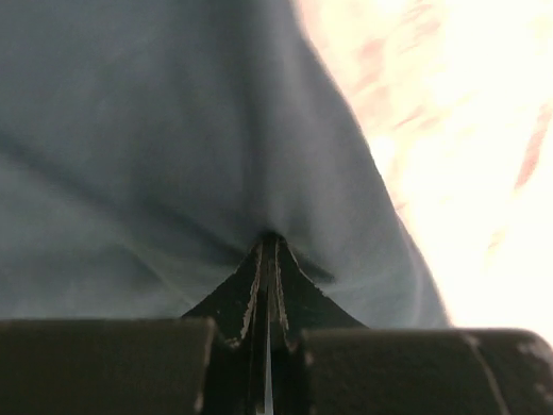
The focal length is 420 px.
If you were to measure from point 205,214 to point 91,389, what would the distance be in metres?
0.109

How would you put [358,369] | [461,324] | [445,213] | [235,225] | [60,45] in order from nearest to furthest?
[358,369] → [60,45] → [235,225] → [445,213] → [461,324]

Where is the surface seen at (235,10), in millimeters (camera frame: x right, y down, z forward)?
(-12, -57, 118)

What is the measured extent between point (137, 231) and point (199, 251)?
0.86 inches

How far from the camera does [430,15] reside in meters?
0.141

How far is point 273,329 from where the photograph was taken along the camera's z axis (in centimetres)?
7.4

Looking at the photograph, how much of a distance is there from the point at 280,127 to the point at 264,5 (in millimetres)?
36

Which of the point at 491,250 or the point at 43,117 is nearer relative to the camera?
the point at 43,117

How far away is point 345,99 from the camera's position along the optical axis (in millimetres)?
142

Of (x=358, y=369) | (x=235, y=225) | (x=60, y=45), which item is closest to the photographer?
(x=358, y=369)

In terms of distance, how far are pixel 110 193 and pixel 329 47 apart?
8.4cm

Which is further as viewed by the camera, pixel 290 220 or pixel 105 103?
pixel 290 220

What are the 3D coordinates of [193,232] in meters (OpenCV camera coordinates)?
(-0.028, 0.008, 0.141)

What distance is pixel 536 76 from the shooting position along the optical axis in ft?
0.542

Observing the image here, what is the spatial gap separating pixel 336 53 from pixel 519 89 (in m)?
0.083

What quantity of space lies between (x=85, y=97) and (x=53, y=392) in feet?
0.343

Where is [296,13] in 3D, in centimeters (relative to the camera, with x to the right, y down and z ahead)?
(0.6, -5.9, 12.5)

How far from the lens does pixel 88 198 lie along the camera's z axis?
12.8 centimetres

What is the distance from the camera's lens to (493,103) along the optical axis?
16.3 cm

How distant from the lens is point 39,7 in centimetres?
10.5

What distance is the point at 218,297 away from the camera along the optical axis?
0.296 ft

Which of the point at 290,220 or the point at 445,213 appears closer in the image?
the point at 290,220

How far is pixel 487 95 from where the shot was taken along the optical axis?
6.33 inches
